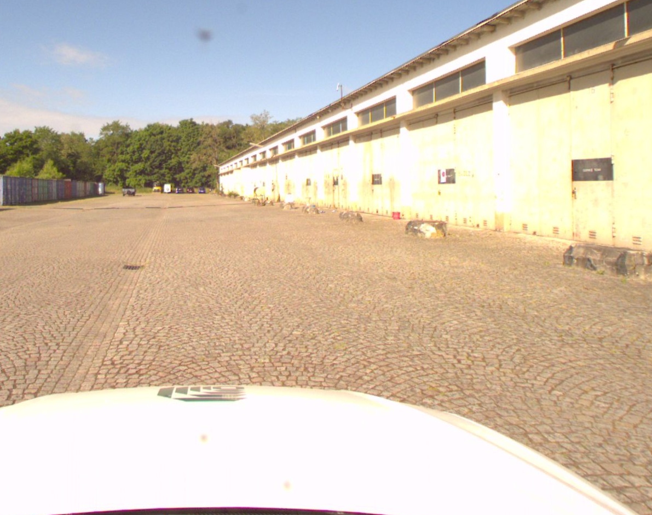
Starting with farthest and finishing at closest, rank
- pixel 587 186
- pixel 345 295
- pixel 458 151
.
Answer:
pixel 458 151 → pixel 587 186 → pixel 345 295

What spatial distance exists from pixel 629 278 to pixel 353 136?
1909 cm

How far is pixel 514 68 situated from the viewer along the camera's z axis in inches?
582

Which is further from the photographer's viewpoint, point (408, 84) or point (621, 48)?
point (408, 84)

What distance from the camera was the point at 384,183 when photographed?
23.5m

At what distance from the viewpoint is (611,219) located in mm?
12502

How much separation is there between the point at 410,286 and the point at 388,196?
15396mm

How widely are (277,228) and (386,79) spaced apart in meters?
7.94

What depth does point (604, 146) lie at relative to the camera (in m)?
12.4

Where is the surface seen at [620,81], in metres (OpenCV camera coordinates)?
(5.55, -3.50, 11.82)

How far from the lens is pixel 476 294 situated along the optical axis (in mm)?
7537

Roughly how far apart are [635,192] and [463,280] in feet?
17.2

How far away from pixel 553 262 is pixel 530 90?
5946 mm

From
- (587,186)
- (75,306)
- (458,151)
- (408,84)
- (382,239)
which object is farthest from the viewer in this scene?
(408,84)

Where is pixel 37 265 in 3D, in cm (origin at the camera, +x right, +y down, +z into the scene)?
(-562, 22, 950)

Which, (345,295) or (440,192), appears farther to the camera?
(440,192)

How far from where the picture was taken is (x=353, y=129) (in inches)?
998

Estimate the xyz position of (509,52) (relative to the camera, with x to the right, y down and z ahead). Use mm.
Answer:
(4542, -5283, 14720)

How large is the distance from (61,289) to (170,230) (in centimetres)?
1090

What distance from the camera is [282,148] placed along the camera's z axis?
4331 centimetres

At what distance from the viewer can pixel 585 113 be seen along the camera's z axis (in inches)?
503

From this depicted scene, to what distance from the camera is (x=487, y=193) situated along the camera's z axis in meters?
16.5

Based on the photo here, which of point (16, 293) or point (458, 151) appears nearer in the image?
point (16, 293)
